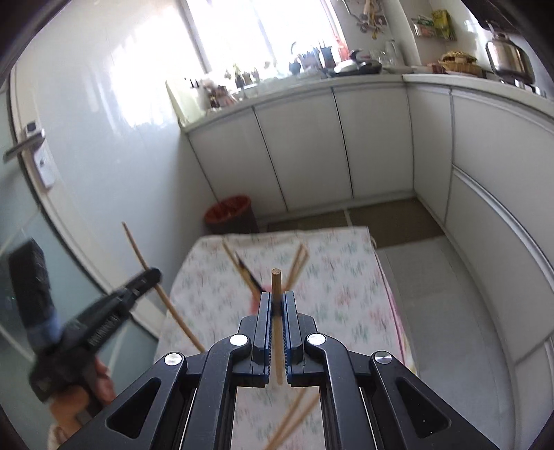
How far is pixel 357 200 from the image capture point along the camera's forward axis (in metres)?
1.201

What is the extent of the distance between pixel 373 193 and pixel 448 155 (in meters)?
0.552

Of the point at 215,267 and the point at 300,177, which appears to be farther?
the point at 300,177

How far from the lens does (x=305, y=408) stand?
275 millimetres

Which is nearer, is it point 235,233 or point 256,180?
point 235,233

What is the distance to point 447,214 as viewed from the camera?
74.9cm

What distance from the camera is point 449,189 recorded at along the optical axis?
2.278 ft

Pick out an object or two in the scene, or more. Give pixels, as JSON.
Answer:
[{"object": "pink basket", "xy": [257, 300]}]

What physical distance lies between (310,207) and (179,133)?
852 millimetres

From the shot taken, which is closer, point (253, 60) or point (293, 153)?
point (293, 153)

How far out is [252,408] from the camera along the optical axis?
29.4cm

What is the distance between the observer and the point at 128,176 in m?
0.618

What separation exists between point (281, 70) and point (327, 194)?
1.006 metres

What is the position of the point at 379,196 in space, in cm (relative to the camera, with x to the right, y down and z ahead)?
(61.3, -17.9, 117.0)

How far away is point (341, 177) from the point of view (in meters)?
1.121

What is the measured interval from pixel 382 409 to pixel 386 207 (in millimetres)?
1311

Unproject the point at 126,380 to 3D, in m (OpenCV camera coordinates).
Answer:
(-0.375, 0.369, 0.316)

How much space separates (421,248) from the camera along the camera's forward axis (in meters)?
0.846
